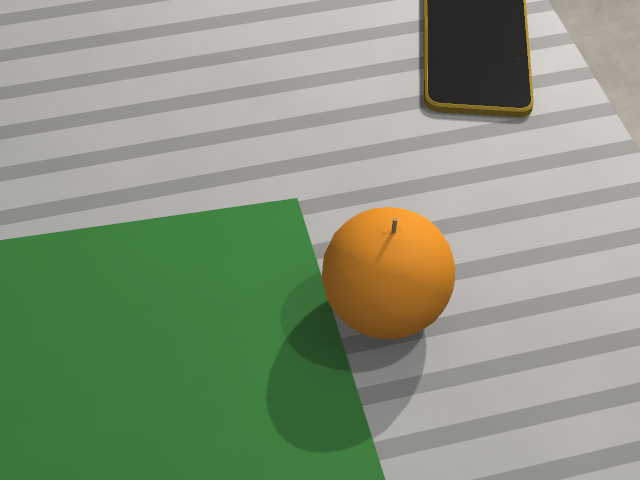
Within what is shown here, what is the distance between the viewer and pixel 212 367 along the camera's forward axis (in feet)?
2.800

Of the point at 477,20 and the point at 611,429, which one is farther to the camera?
the point at 477,20

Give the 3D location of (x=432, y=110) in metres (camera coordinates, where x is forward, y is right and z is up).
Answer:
(1.000, 0.073, 0.085)

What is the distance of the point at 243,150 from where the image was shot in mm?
970

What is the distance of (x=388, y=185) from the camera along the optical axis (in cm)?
95.6

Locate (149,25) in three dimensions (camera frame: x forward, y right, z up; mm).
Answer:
(1045, -116, 146)

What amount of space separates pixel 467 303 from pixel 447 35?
0.228 metres

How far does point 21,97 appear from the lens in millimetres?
992

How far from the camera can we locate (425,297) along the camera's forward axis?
83.1cm

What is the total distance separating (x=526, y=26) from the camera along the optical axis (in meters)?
1.052

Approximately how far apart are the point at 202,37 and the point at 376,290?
0.958ft

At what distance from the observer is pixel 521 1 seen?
3.505ft

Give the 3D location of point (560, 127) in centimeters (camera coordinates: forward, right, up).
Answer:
(99.8, 15.7, 7.3)

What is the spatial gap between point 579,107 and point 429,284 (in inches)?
9.47

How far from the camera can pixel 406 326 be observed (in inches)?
33.01

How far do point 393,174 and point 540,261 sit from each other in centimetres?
11.0

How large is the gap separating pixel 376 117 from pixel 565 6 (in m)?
1.152

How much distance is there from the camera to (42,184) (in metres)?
0.942

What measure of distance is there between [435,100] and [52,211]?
258 millimetres

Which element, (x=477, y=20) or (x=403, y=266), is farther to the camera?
(x=477, y=20)
